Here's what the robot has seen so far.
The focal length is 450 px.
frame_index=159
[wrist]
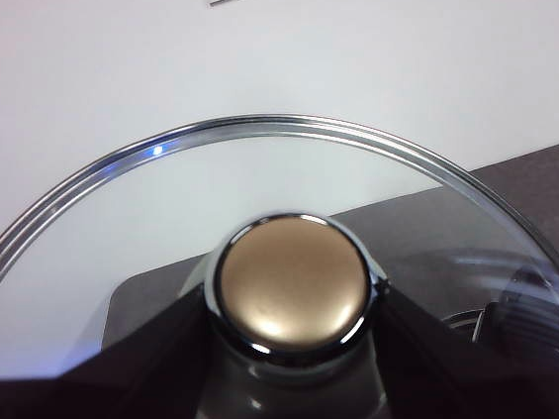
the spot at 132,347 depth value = 9.2 cm
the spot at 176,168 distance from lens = 85.5 cm
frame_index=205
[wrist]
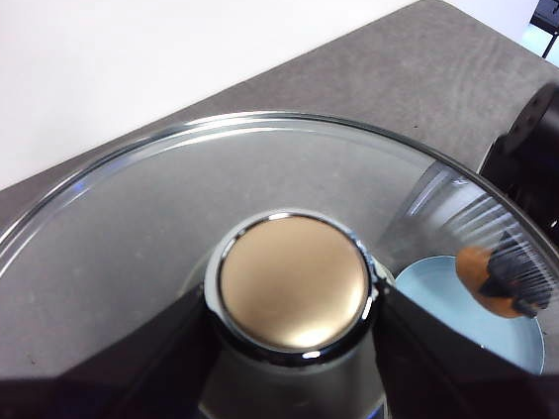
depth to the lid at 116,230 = 52.8 cm
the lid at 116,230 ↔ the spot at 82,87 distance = 27.9 cm
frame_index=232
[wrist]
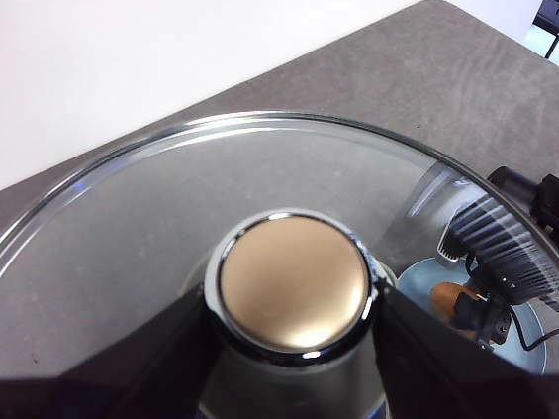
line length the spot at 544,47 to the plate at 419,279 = 191.0 cm
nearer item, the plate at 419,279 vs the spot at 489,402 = the spot at 489,402
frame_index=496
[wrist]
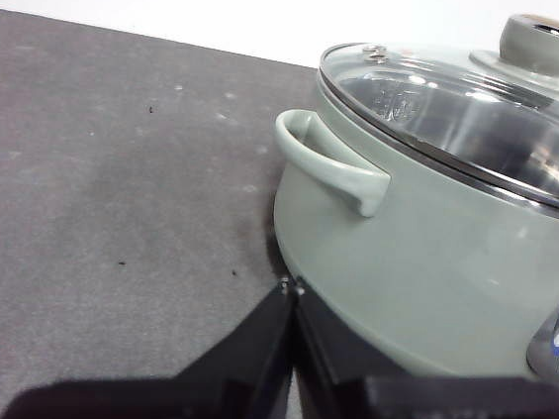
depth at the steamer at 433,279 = 21.7 cm
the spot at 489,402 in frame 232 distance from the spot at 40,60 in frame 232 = 69.2 cm
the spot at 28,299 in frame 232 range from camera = 55.5 cm
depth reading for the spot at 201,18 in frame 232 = 72.7 cm
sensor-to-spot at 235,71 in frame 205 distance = 86.3 cm
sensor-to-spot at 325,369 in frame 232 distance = 10.3 cm
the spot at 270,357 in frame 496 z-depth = 9.0 cm
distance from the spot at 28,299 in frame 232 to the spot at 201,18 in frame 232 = 48.5 cm
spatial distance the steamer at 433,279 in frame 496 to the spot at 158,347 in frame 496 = 15.1 cm
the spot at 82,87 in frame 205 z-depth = 68.2 cm
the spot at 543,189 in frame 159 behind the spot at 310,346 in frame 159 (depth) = 78.5 cm
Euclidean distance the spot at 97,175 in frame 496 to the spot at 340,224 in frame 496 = 22.4 cm
